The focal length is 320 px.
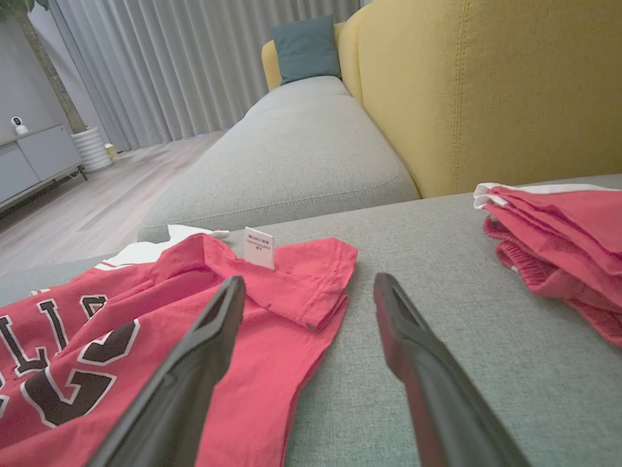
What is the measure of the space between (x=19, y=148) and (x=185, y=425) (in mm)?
3073

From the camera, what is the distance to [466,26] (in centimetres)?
41.5

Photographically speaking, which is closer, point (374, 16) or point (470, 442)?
point (470, 442)

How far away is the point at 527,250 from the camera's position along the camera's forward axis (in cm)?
21.3

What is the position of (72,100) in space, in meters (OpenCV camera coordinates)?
(-2.344, -1.309, 3.123)

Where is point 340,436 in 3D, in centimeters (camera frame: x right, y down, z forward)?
(1.5, 10.4, 15.5)

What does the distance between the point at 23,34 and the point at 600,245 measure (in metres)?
4.13

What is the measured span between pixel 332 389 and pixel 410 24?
608 millimetres

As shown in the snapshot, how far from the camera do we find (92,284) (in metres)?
0.28

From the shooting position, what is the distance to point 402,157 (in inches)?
27.57

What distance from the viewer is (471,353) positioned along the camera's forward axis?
18.2cm

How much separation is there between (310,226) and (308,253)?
0.12 meters

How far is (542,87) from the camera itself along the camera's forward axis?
42.0 centimetres

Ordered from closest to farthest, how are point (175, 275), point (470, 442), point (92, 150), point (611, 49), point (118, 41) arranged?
point (470, 442), point (175, 275), point (611, 49), point (92, 150), point (118, 41)

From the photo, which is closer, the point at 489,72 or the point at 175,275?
the point at 175,275

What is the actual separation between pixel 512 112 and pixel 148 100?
12.892ft

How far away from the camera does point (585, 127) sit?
0.44 m

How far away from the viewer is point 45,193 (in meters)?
2.72

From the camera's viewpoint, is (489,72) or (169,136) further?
(169,136)

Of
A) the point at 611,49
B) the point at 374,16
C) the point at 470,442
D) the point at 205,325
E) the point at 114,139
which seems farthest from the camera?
the point at 114,139

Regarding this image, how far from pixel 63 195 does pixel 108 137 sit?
146.1 centimetres

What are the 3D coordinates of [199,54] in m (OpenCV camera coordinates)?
(-1.148, -1.833, 3.364)

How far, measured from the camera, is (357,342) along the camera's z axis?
203 millimetres
